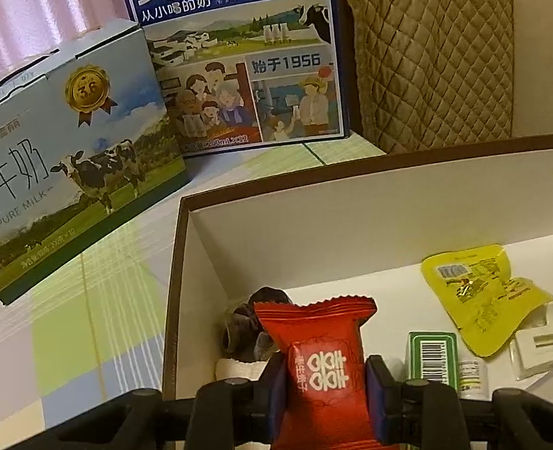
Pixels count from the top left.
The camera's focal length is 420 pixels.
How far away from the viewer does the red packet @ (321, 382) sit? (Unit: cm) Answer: Around 13.6 centimetres.
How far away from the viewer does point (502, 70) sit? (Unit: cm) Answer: Around 71.5 centimetres.
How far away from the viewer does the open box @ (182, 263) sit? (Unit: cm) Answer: Around 25.6 centimetres.
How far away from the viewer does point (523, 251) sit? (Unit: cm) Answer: Around 33.7 centimetres.
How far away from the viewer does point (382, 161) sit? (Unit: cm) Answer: Around 28.5 centimetres.
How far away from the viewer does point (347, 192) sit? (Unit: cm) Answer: Around 29.4 centimetres.
